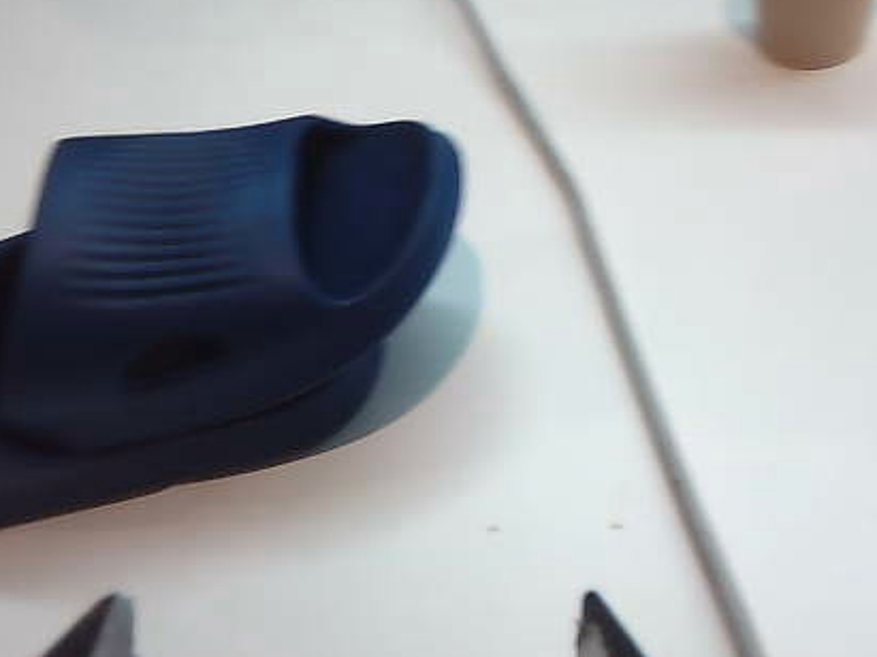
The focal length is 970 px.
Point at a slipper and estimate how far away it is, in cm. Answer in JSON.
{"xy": [190, 310], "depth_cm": 32.3}
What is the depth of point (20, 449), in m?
0.348
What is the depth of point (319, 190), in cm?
38.4
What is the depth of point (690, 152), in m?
0.458
